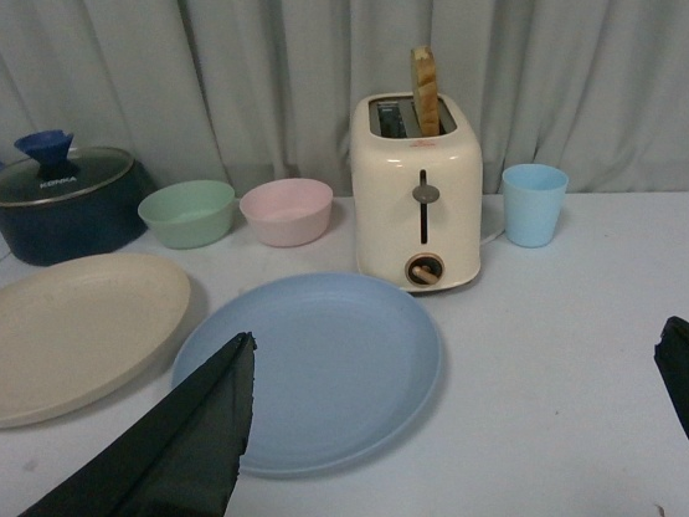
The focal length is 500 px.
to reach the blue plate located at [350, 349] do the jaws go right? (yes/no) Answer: no
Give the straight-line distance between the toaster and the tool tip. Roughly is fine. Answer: about 36 centimetres
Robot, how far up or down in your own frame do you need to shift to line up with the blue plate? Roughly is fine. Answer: 26 centimetres down
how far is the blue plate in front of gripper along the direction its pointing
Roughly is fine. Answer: about 26 centimetres
